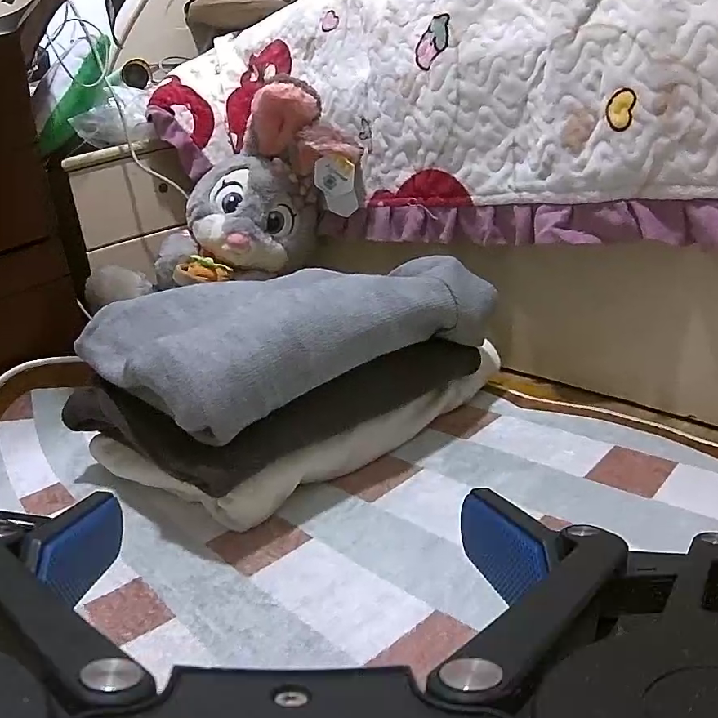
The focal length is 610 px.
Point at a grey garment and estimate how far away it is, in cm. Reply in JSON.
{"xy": [219, 357], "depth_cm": 49.9}
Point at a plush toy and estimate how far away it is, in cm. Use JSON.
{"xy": [251, 213], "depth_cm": 88.3}
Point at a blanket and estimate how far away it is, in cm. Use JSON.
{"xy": [709, 51], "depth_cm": 37.9}
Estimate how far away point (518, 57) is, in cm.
56.1
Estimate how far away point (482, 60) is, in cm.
60.3
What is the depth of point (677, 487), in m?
0.435
